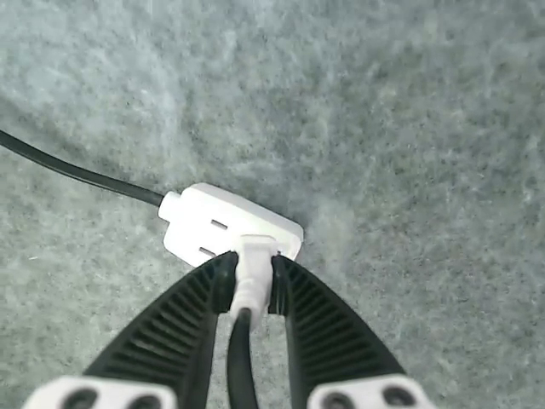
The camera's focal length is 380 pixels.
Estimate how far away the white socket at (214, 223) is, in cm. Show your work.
True size ~ 5.0 cm
Edges: (168, 227), (286, 218)
Apparent size = sqrt((286 - 168)**2 + (227 - 218)**2) = 118 px
Distance from the camera = focal length * true size / apparent size = 380 * 5.0 / 118 = 16.1 cm
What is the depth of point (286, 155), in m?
0.16
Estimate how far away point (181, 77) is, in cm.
15.4
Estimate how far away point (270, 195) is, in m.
0.16
